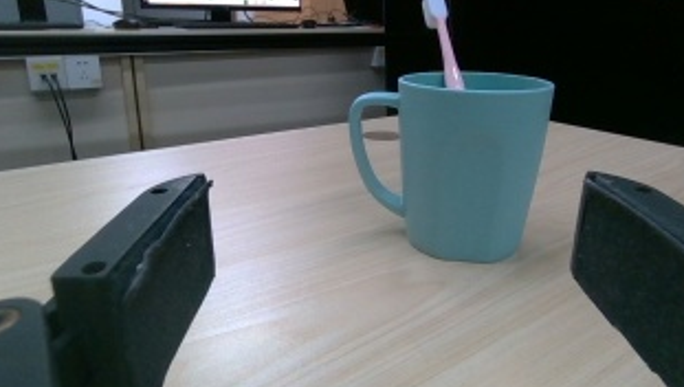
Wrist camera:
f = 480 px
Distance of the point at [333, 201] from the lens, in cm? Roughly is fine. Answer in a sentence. The estimated depth of the point at [333, 201] from the camera is 37 centimeters.
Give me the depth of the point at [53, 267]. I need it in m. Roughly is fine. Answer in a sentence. The range from the camera to the point at [53, 267] is 0.27 meters.
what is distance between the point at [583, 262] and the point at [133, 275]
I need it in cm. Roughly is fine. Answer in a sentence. The point at [133, 275] lies at a distance from the point at [583, 262] of about 8 centimeters.
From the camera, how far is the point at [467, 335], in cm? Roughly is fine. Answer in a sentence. The distance from the camera to the point at [467, 335] is 22 centimeters.
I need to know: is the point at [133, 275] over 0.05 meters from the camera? yes
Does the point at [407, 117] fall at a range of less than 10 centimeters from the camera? no
